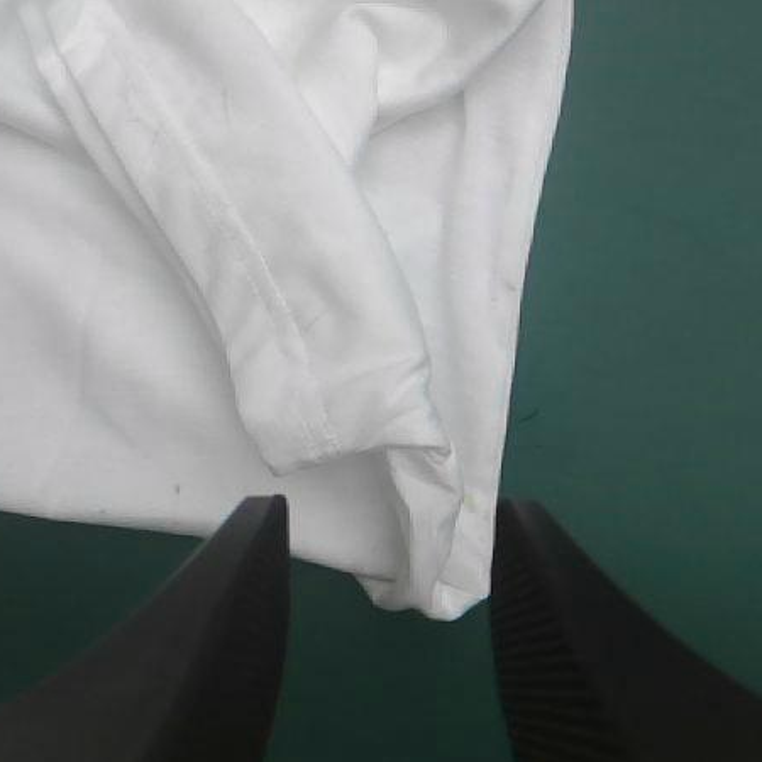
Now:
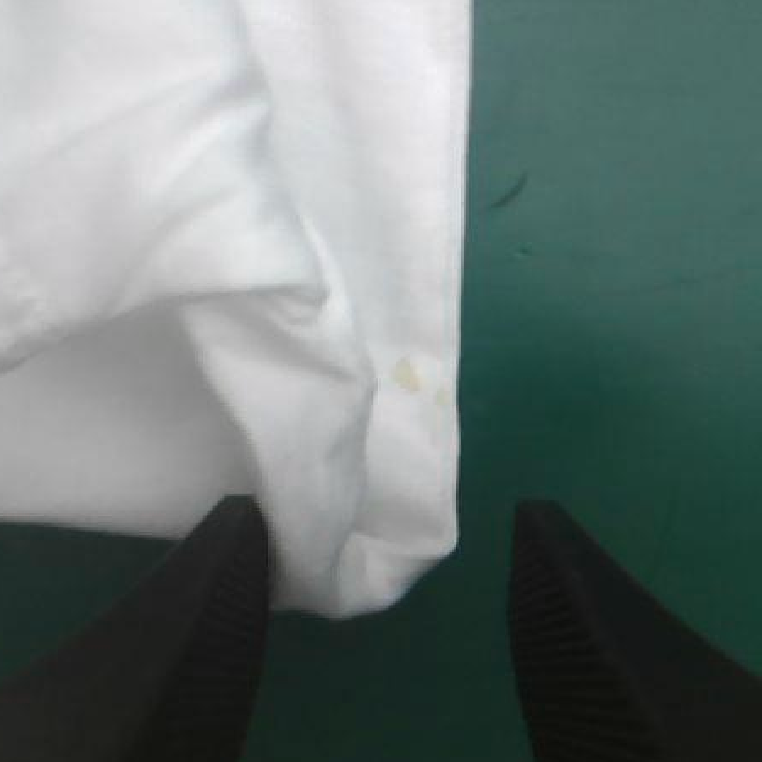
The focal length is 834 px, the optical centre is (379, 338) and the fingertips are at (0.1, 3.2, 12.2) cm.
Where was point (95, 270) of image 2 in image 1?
[361, 430]
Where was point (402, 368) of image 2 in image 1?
[469, 498]
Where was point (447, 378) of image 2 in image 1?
[493, 502]
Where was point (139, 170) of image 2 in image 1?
[384, 393]
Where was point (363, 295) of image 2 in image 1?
[457, 454]
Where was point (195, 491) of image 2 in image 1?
[363, 545]
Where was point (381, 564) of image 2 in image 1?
[450, 598]
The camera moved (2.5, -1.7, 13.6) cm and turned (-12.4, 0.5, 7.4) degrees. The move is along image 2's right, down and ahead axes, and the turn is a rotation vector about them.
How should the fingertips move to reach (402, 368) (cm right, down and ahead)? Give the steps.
Match in image 1: (469, 498)
Lens distortion: small
Corrected for the turn = (469, 498) rotated by (12.4, -0.5, -7.4) degrees = (468, 304)
Disparity in x = 468 - 402 = 66 px
Pixels from centre = 468 - 379 = 89 px
Depth = (focal length * move right - pixels from centre * move ahead) / disparity = (834 * 2.5 - 89 * 13.6) / 66 = (2085 - 1210.4) / 66 = 874.6 / 66 = 13.3 cm
Right of the camera = (x - centre x) * depth / focal length = (402 - 379) * 13.3 / 834 = 0.4 cm
Down from the camera = (y - centre y) * depth / focal length = (368 - 338) * 13.3 / 834 = 0.5 cm
Offset = (right, down, depth) - fingertips = (0.4, 0.5, 13.3) - (0.1, 3.2, 12.2) = (0.3, -2.7, 1.1) cm
Would the fingertips close on that exact spot? no
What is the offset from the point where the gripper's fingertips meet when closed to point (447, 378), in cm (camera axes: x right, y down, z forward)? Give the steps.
Match in image 1: (493, 502)
Lens distortion: small
Corrected for the turn = (493, 502) rotated by (12.4, -0.5, -7.4) degrees = (492, 305)
Disparity in y = 305 - 378 = -73 px
Pixels from centre = 305 - 338 = -33 px
Depth = (focal length * move down - pixels from centre * move ahead) / disparity = (834 * (-1.7) - (-33) * 13.6) / (-73) = (-1417.8 - (-448.8)) / (-73) = -969 / (-73) = 13.3 cm
Right of the camera = (x - centre x) * depth / focal length = (447 - 379) * 13.3 / 834 = 1.1 cm
Down from the camera = (y - centre y) * depth / focal length = (378 - 338) * 13.3 / 834 = 0.6 cm
Offset = (right, down, depth) - fingertips = (1.1, 0.6, 13.3) - (0.1, 3.2, 12.2) = (1.0, -2.6, 1.1) cm
Would the fingertips close on that exact spot? no
